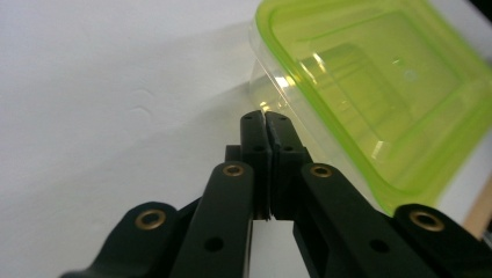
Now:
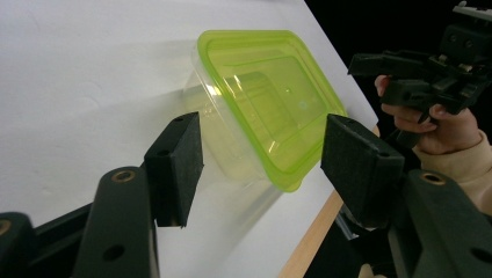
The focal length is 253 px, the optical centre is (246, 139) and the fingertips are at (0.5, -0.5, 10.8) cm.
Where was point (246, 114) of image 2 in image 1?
[332, 103]
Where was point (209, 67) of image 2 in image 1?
[275, 47]
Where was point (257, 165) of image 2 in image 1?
[352, 176]
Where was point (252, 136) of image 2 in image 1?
[341, 132]
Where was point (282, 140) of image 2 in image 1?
[394, 139]
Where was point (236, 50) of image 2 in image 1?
[312, 17]
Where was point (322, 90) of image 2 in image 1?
[451, 53]
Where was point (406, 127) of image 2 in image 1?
out of view
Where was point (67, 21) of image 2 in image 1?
[117, 25]
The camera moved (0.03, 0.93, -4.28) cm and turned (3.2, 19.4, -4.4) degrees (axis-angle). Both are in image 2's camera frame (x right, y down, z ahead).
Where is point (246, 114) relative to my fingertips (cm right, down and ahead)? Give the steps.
In image 1: (332, 103)
Lens distortion: small
Without the rotation = (332, 103) rotated by (-3.2, -19.4, 4.4) degrees = (245, 122)
Shift in y = 122 − 114 = 8 px, too small to triangulate
Depth ≈ 15.2 cm
Right of the camera = (x − centre x) × depth ÷ focal length = (246 − 246) × 15.2 ÷ 253 = 0.0 cm
Down from the camera = (y − centre y) × depth ÷ focal length = (114 − 139) × 15.2 ÷ 253 = -1.5 cm
From the fingertips = (right, down, depth) − fingertips = (0.0, -1.5, 15.2) − (0.5, -0.5, 10.8) = (-0.5, -1.0, 4.4) cm
Between the fingers? no
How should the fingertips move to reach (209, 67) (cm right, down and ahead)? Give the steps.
In image 1: (275, 47)
Lens distortion: small
Without the rotation = (275, 47) rotated by (-3.2, -19.4, 4.4) degrees = (195, 61)
Shift in x = 195 − 209 = -14 px
Pixels from centre = 195 − 246 = -51 px
Depth = (focal length × move right − pixels from centre × move ahead) ÷ shift = (253 × 0.03 − (-51) × (-4.28)) ÷ (-14) = (7.59 − 218.28) ÷ (-14) = -210.69 ÷ (-14) = 15.0 cm
Right of the camera = (x − centre x) × depth ÷ focal length = (209 − 246) × 15.0 ÷ 253 = -2.2 cm
Down from the camera = (y − centre y) × depth ÷ focal length = (67 − 139) × 15.0 ÷ 253 = -4.3 cm
From the fingertips = (right, down, depth) − fingertips = (-2.2, -4.3, 15.0) − (0.5, -0.5, 10.8) = (-2.7, -3.8, 4.2) cm
Between the fingers? no
